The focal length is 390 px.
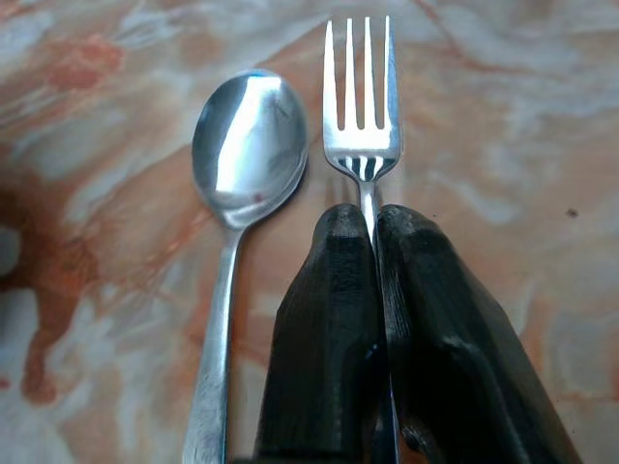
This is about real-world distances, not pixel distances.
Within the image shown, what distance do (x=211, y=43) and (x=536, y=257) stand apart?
0.546ft

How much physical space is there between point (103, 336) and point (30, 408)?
2.2 centimetres

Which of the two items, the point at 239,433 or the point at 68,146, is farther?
the point at 68,146

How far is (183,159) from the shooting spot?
0.140m

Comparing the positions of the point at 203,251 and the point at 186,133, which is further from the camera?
the point at 186,133

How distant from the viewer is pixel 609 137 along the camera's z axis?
13.7 centimetres

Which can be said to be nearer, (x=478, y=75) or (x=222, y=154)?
(x=222, y=154)

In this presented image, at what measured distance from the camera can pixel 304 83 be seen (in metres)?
0.160

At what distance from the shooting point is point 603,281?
10.4 cm

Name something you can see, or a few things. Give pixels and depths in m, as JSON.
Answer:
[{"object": "fork", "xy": [362, 143], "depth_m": 0.135}, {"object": "spoon", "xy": [247, 146], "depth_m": 0.123}]

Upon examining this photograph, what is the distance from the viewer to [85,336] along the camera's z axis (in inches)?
4.20

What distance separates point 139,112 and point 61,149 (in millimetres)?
34

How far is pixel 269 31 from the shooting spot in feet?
0.620

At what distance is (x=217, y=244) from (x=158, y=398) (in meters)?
0.045

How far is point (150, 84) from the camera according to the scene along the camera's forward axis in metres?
0.170

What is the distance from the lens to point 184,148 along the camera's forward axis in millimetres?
143

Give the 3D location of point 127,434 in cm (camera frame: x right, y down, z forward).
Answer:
(-4.2, 4.8, 8.9)

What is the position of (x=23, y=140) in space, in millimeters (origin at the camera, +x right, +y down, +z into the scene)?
(-119, -36, 160)
